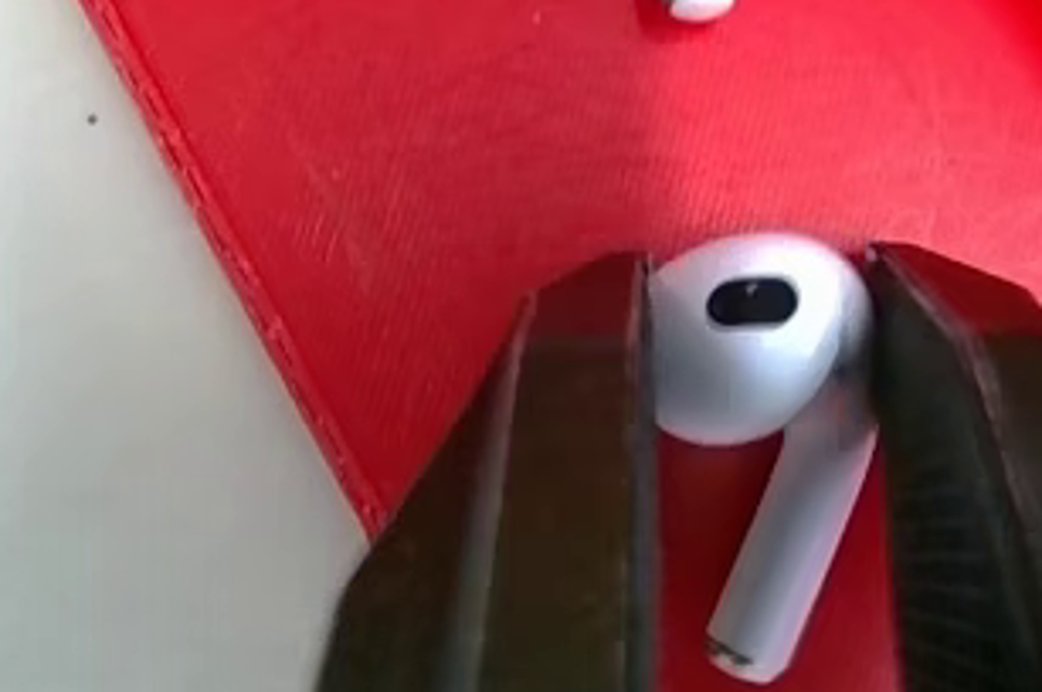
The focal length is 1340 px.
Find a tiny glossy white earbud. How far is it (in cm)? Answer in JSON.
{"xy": [761, 317], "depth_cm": 9.4}
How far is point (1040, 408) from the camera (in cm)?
7.1
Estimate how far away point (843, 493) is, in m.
0.100
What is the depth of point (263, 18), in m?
0.111
